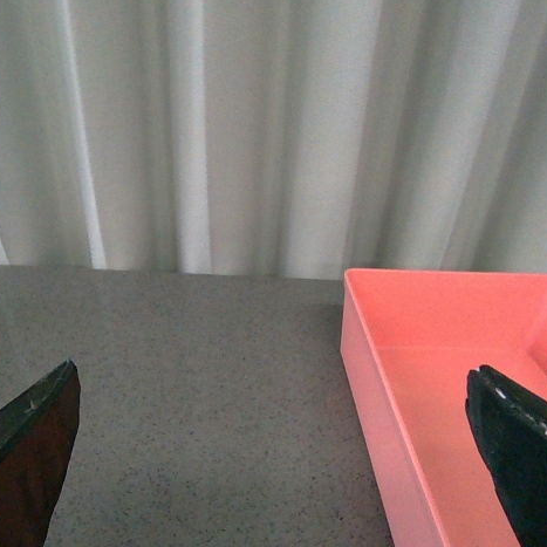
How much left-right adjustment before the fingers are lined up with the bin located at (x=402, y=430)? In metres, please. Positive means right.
0.109
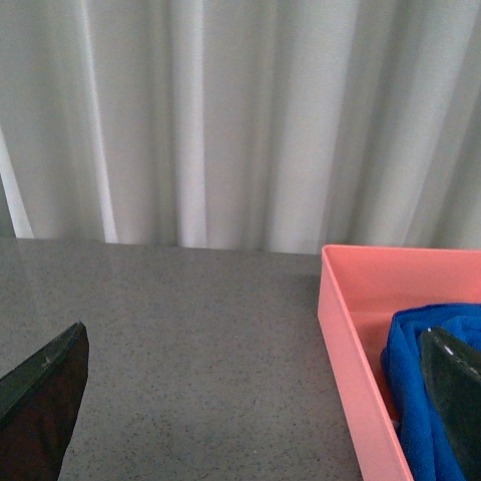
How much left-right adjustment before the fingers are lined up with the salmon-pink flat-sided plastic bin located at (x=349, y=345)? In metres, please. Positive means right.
0.122
